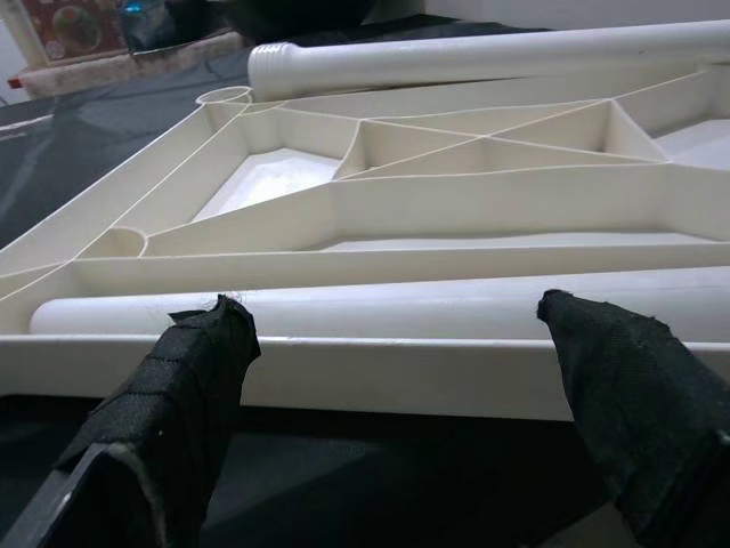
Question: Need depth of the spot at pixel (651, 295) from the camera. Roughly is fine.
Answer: 122 mm

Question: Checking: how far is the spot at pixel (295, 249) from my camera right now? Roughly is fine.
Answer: 222 mm

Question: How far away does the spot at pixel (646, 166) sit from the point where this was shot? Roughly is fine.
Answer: 193 mm

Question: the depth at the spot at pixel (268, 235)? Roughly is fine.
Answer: 216 mm

